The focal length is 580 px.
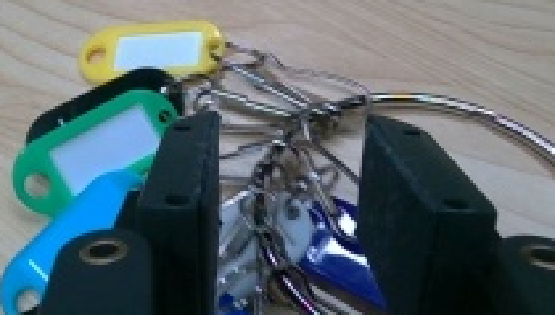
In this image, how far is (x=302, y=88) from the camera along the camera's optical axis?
0.569 feet

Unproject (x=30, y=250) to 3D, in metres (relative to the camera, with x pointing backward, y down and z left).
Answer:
(-0.133, 0.022, 0.059)

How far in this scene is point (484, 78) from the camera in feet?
0.56

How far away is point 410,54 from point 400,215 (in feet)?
0.34

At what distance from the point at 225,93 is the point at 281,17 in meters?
0.04

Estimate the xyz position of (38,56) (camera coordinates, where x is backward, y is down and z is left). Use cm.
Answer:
(-18.6, -3.3, 8.0)

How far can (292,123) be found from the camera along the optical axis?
0.16 metres

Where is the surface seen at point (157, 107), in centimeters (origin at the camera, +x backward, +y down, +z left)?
(-15.7, -1.4, 3.3)

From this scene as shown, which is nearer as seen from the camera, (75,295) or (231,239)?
(75,295)

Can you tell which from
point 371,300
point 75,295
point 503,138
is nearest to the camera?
point 75,295

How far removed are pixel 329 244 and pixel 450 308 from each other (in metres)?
0.07

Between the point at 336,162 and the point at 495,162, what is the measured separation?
1.66 inches

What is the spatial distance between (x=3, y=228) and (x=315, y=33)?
0.11 m

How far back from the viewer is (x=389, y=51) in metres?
0.18

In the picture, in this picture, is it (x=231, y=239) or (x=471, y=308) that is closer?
(x=471, y=308)

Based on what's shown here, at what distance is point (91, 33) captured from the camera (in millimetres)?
190

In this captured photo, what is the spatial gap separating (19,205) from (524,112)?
0.14 meters

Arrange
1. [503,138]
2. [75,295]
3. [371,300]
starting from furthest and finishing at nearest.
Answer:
[503,138], [371,300], [75,295]

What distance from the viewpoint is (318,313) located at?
13.3cm

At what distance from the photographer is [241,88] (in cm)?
17.4

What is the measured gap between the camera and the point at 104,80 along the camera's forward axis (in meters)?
0.18

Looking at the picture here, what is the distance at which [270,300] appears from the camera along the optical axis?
0.450 feet

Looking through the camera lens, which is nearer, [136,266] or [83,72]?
[136,266]
